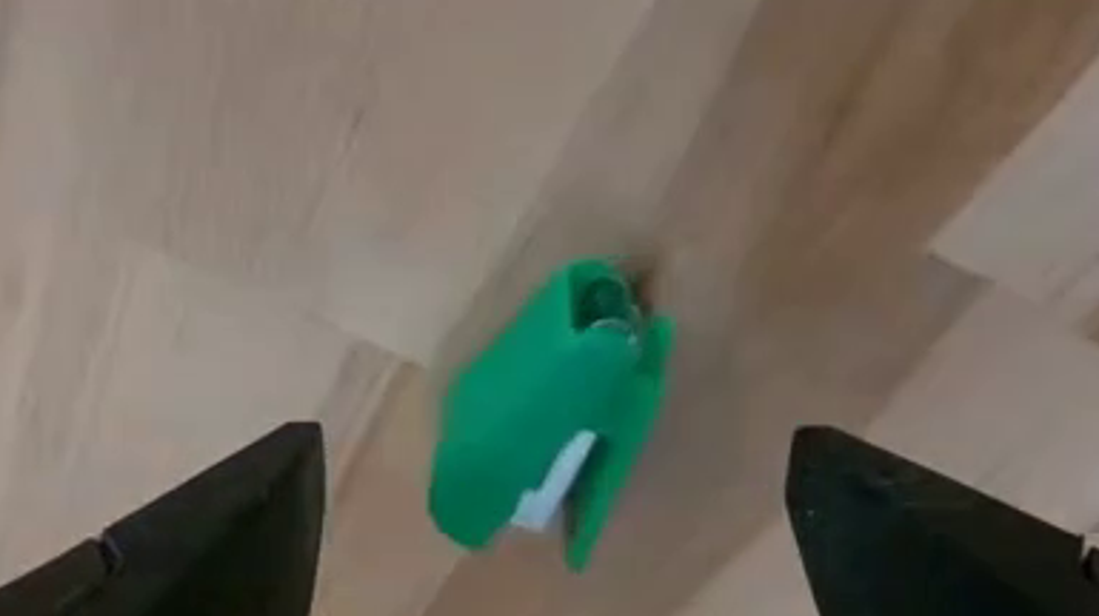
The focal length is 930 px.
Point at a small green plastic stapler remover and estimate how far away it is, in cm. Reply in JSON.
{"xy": [549, 417], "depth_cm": 11.1}
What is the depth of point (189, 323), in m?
0.129
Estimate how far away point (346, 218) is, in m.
0.118
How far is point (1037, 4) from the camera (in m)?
0.097
